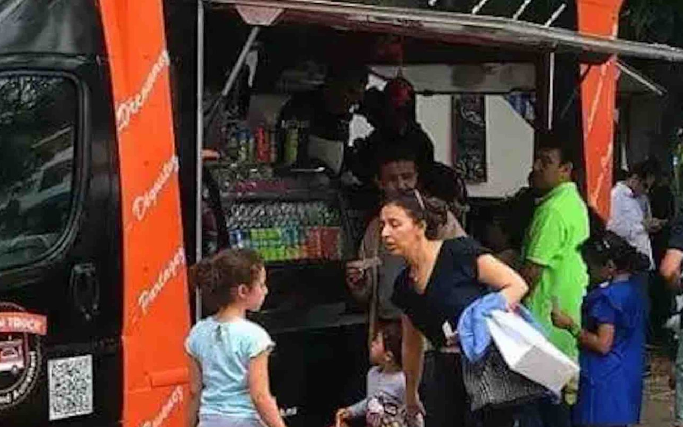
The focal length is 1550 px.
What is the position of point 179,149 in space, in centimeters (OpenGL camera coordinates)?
(-68, 27, -656)

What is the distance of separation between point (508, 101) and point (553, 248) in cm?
789

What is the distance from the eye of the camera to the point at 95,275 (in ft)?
20.0

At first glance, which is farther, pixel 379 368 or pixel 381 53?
pixel 381 53

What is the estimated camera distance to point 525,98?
1135 cm

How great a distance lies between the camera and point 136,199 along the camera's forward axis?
6.29 metres

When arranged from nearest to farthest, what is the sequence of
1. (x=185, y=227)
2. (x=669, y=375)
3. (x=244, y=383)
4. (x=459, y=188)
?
(x=244, y=383)
(x=185, y=227)
(x=459, y=188)
(x=669, y=375)

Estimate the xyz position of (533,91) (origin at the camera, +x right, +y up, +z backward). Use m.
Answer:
(1.26, 0.80, -10.18)

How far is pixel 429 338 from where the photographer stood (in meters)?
6.04

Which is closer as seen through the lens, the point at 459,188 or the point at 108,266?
the point at 108,266

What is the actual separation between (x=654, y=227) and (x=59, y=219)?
8.20 metres

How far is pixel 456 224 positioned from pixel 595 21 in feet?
12.6

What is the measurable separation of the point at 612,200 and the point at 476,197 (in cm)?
172

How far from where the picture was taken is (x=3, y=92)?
586cm

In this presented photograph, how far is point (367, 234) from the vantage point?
7566 mm

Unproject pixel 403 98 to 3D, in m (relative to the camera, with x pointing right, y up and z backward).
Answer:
(0.37, 0.68, -9.19)

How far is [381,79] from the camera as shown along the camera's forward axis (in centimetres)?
1011

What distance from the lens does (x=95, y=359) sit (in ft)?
19.9

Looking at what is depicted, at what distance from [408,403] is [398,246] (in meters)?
0.83

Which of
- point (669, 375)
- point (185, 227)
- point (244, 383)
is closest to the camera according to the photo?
point (244, 383)

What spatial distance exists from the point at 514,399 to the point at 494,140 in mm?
10206

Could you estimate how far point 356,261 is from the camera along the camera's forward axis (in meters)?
7.63
